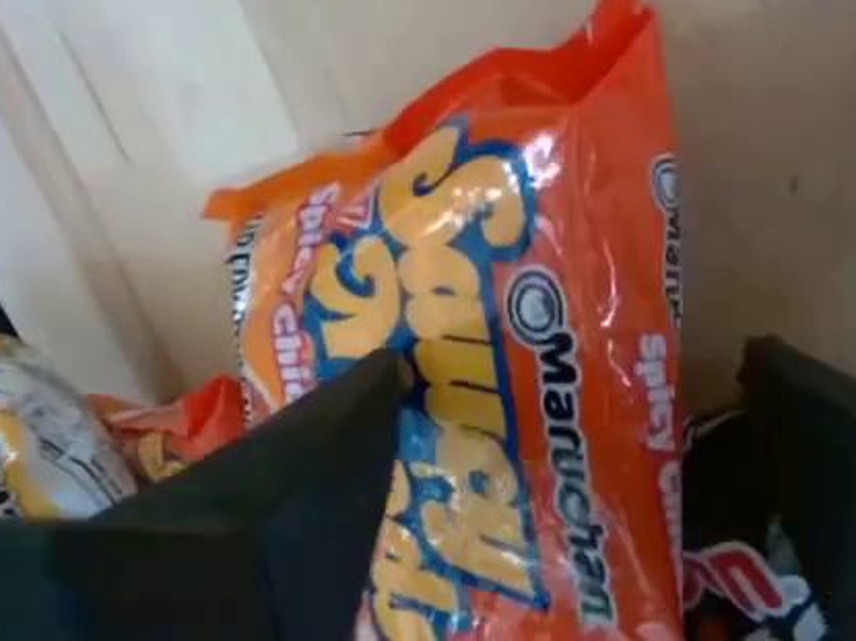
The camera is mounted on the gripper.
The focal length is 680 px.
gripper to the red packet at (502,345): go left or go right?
left
